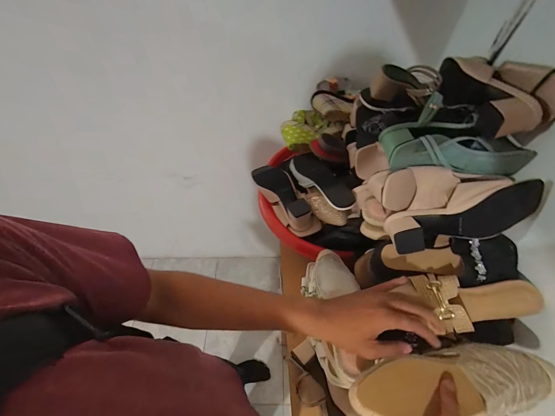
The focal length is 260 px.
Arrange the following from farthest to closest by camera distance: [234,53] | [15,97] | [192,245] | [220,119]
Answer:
[192,245], [220,119], [15,97], [234,53]

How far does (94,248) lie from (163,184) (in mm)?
773

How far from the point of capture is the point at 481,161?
1.478 feet

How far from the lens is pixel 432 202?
46.8cm

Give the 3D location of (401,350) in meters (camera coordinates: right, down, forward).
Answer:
(0.168, 0.192, 0.348)

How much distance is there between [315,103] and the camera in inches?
26.71

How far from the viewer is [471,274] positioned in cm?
44.0

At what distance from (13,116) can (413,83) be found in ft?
2.451

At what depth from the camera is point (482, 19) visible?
580mm

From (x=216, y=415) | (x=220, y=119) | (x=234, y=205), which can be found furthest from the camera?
(x=234, y=205)

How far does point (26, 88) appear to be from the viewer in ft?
1.246

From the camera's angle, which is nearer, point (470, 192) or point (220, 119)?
point (470, 192)

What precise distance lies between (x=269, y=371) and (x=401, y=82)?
1244 millimetres

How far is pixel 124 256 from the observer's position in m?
0.332

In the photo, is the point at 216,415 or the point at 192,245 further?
the point at 192,245

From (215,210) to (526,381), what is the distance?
1.057 meters

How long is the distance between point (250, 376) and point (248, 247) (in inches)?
23.68

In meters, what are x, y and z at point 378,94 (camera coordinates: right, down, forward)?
(0.217, -0.245, 0.555)

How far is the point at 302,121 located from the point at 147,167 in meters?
0.600

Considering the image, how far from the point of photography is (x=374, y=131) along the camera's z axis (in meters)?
0.564

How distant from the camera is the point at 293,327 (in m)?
0.361

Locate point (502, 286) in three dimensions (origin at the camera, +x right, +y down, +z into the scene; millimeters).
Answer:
(371, 129, 423)

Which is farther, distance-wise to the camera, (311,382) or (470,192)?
(311,382)
